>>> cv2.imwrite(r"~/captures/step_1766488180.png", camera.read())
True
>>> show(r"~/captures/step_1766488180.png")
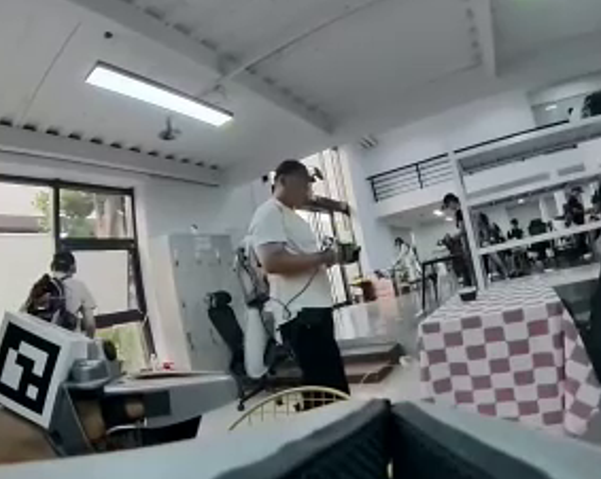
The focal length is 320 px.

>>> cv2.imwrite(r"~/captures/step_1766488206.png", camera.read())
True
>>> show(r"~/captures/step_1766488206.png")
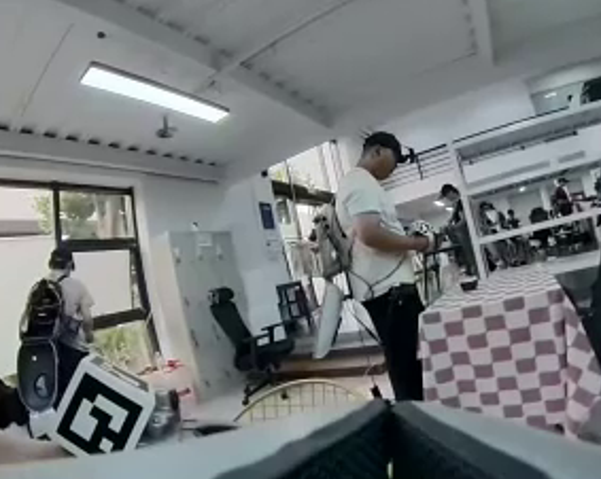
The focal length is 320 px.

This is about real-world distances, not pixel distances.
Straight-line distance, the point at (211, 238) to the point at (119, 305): 142 cm.
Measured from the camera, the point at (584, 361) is 85 cm away.
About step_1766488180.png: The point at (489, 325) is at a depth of 112 cm.
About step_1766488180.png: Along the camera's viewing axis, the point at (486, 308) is 123 cm out.
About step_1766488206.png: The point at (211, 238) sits 415 cm from the camera.
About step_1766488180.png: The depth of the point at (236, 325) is 342 cm.
